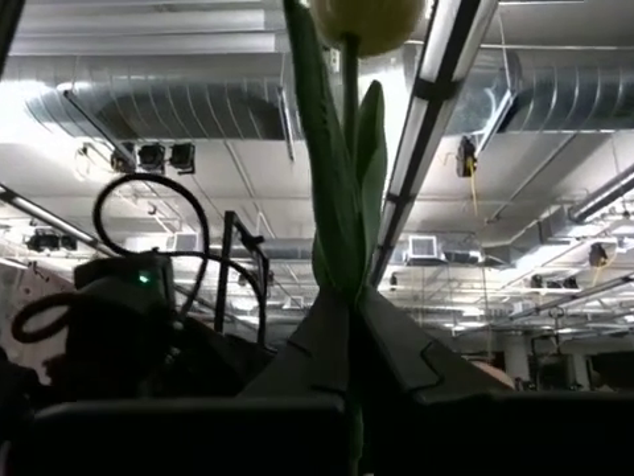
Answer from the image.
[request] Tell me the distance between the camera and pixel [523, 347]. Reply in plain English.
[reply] Judging by eye, pixel [523, 347] is 542 cm from the camera.
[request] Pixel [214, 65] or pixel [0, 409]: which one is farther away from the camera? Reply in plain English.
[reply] Of pixel [214, 65] and pixel [0, 409], the more remote from the camera is pixel [214, 65].
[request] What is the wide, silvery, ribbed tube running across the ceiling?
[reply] It is a metal air duct.
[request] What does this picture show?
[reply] A dark two-fingered gripper holds a yellowish flower with green leaves, seen from below against an industrial ceiling with ducts, pipes and lights.
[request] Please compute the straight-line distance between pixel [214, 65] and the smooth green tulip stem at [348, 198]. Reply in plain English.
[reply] A straight line from pixel [214, 65] to the smooth green tulip stem at [348, 198] would be 242 cm long.
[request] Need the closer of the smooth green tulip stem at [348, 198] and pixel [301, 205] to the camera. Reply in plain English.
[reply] Between the smooth green tulip stem at [348, 198] and pixel [301, 205], the one that comes first in depth is the smooth green tulip stem at [348, 198].
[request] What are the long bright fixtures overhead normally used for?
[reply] Lighting the room
